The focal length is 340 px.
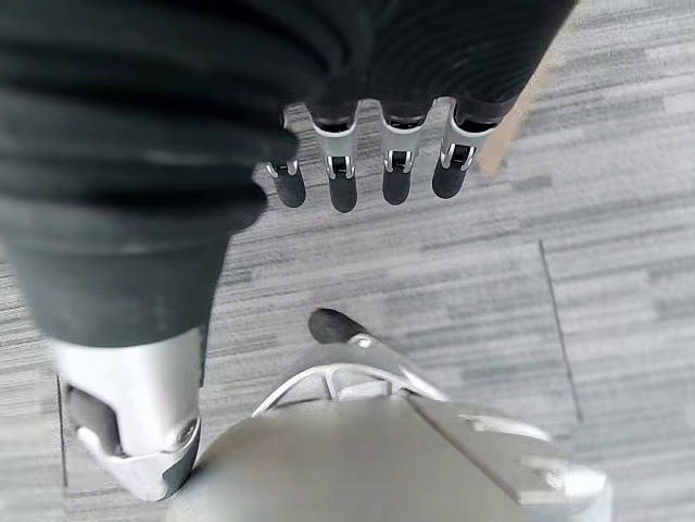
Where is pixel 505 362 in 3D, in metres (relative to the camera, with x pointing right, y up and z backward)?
(0.293, -0.142, -0.574)

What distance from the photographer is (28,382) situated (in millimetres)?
712

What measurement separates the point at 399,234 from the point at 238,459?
0.54 m

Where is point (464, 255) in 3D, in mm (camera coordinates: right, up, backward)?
(235, 40, -602)

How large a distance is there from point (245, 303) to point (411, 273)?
316 mm

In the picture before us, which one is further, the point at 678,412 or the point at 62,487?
the point at 62,487

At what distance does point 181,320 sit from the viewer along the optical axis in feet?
0.23

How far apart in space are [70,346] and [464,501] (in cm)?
10.9

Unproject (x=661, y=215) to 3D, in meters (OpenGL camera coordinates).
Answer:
(0.545, 0.101, -0.558)

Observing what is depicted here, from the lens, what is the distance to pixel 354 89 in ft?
0.28

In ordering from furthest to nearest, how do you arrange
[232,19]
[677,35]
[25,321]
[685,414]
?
1. [25,321]
2. [677,35]
3. [685,414]
4. [232,19]

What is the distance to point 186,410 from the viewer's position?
0.270 feet

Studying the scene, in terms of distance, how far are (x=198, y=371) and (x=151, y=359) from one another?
1.5 centimetres

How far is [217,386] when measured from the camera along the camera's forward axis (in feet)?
2.14

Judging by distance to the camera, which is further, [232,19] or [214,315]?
[214,315]

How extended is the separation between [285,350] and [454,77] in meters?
0.59

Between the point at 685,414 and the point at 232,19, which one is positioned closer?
the point at 232,19

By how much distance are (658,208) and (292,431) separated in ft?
2.36

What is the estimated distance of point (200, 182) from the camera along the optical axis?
0.186ft

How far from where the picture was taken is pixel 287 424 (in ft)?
0.48

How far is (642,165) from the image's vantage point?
573 millimetres

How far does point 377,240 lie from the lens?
0.63 metres

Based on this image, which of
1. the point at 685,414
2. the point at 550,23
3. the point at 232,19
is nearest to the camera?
the point at 232,19
